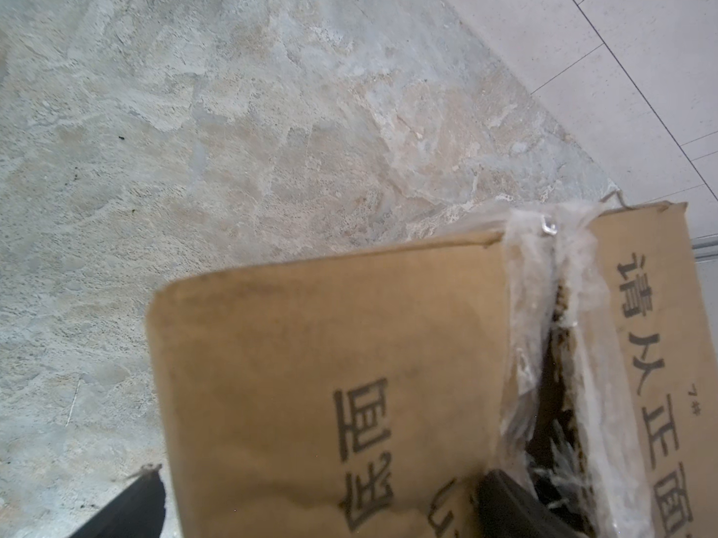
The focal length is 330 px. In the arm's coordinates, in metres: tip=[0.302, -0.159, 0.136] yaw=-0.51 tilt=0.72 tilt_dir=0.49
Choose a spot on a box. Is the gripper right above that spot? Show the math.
Box: pixel (341, 373)
Going straight down, the gripper lands at: (226, 406)
Error right in the image ≈ -0.013 m (as if seen from straight overhead; perspective puts the point's pixel right of the landing spot)
Error up in the image ≈ 0.034 m
Image right, in the arm's axes = (cos(yaw), sin(yaw)) = (cos(-0.51), sin(-0.51)) = (0.873, -0.488)
Image up, in the arm's axes = (-sin(yaw), cos(yaw)) = (0.488, 0.873)
Move = error right × image right + error up × image up = -0.013 × (0.873, -0.488) + 0.034 × (0.488, 0.873) = (0.005, 0.036) m
New position = tip + move = (0.302, -0.159) + (0.005, 0.036) = (0.307, -0.123) m
Length of the move = √(0.005² + 0.036²) = 0.036 m
Lined up (within 0.02 m)? 0.036 ≥ 0.02, so no
